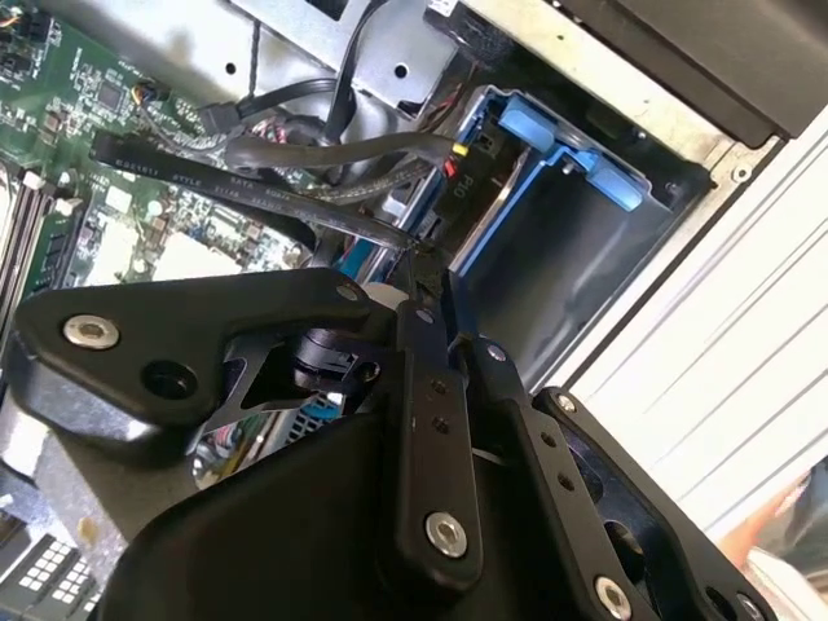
Determine the physical width of the black connector @ [220, 117]. Answer in centimeters. No need to be exact. Reply in plain English.
The real-world width of the black connector @ [220, 117] is close to 2 cm.

